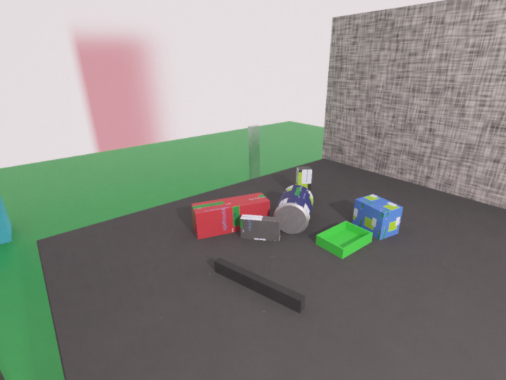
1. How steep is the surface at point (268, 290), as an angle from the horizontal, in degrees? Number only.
89
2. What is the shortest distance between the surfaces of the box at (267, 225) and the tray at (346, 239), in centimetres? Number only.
7.4
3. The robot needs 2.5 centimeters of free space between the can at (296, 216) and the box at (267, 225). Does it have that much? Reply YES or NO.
NO.
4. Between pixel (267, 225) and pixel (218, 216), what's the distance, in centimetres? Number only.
10.4
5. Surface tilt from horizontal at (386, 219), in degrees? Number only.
89
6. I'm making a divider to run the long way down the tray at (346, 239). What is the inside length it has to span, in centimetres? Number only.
8.7
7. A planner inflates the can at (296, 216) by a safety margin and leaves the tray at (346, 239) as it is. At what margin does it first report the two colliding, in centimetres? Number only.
3.1
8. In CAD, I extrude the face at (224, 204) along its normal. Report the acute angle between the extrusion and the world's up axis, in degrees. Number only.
1
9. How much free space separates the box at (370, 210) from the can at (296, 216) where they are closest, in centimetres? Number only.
9.1
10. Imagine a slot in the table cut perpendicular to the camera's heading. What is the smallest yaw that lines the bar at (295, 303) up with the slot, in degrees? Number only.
36
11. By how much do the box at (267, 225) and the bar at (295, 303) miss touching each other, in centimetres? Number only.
10.4
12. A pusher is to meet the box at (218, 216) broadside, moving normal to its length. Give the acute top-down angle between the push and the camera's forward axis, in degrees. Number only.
21
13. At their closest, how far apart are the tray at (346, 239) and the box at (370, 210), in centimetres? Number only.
1.8
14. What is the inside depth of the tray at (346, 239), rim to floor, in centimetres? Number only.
1.7
